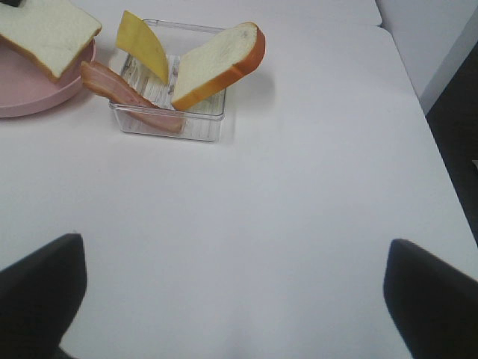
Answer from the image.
<question>Closer to the gripper's fingertips: the bread slice at (233, 54) or the yellow cheese slice at (137, 39)?</question>
<answer>The bread slice.</answer>
<question>If the yellow cheese slice at (137, 39) were picked up and set down at the crust at (243, 67), which way would it have moved across the image: left or right?</question>
<answer>Right.</answer>
